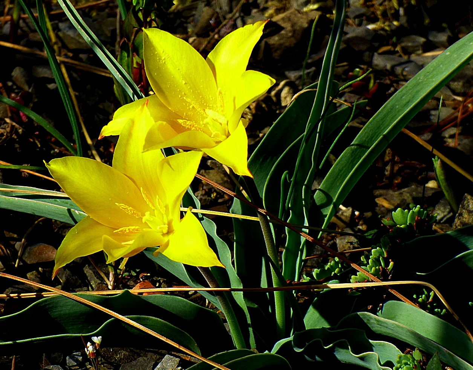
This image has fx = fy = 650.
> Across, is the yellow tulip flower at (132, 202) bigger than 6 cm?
yes
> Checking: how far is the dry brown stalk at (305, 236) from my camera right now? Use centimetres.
Its depth is about 27.6 cm.
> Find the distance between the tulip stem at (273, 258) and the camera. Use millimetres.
253 mm or so.
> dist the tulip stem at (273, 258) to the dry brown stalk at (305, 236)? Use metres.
Best guess: 0.028 m.
